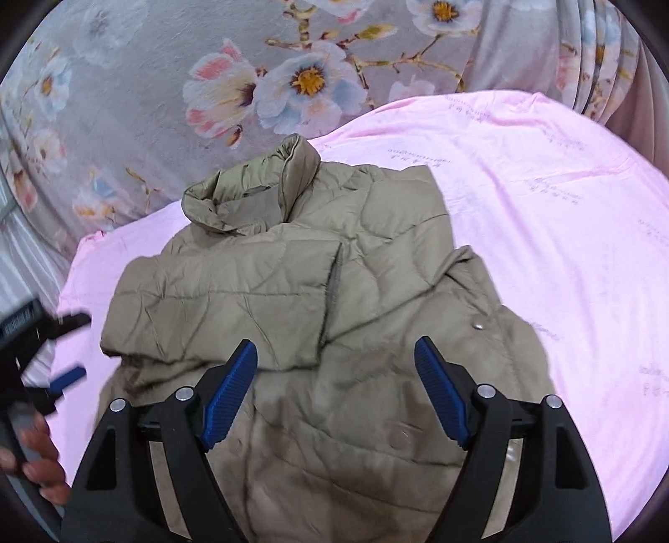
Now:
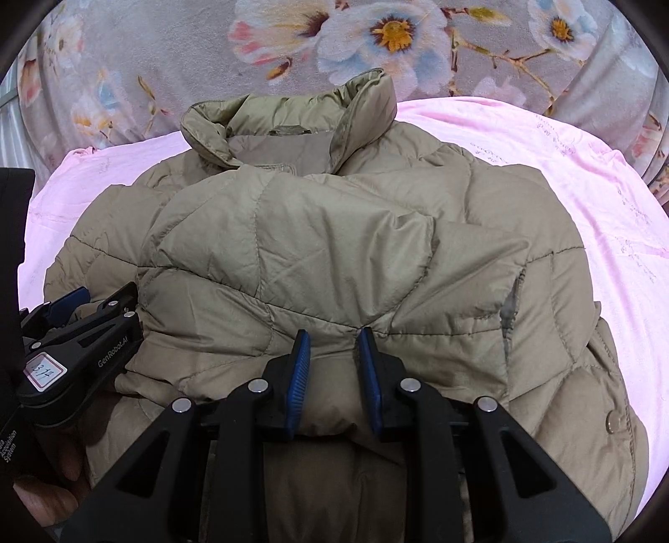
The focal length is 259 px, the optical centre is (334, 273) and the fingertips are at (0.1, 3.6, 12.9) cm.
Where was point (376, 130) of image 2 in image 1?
[306, 180]
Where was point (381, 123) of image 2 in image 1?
[307, 174]
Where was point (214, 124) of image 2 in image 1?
[204, 201]
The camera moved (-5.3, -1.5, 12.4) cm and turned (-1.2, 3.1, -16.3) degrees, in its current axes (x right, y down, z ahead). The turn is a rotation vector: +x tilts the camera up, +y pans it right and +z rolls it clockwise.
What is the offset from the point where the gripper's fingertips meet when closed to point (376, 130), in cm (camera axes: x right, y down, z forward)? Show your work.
Same point in image 1: (306, 180)
Lens distortion: too large to triangulate
Estimated depth ≈ 19.6 cm
Right of the camera ≈ 3.6 cm
Down from the camera ≈ -12.2 cm
From the fingertips = (right, down, depth) - fingertips = (3.6, -12.2, 19.6) - (0.1, 3.6, 12.9) = (3.5, -15.8, 6.7) cm
Would closing now pinch that exact spot? no
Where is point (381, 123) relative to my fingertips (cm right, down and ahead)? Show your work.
Same point in image 1: (307, 174)
Lens distortion: too large to triangulate
Estimated depth ≈ 19.4 cm
Right of the camera ≈ 4.1 cm
Down from the camera ≈ -13.0 cm
From the fingertips = (right, down, depth) - fingertips = (4.1, -13.0, 19.4) - (0.1, 3.6, 12.9) = (4.0, -16.6, 6.5) cm
Would closing now pinch that exact spot? no
